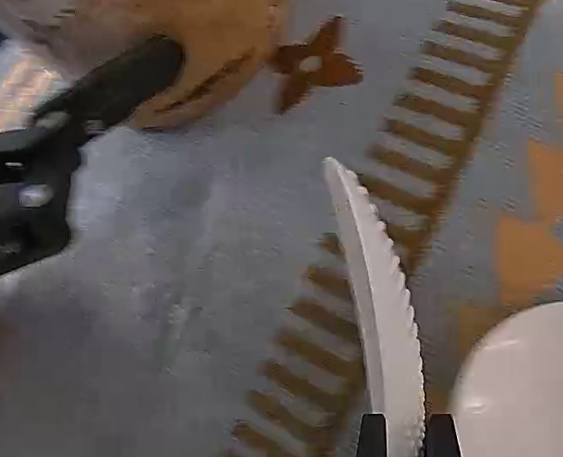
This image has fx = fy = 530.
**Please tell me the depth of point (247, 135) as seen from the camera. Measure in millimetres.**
191 millimetres

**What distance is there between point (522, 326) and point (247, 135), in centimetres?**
11.6 centimetres

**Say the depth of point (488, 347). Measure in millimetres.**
122 millimetres

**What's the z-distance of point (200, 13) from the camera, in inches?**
6.5 inches

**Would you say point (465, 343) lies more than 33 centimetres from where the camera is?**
No

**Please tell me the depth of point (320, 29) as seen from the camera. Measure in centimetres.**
19.4 centimetres

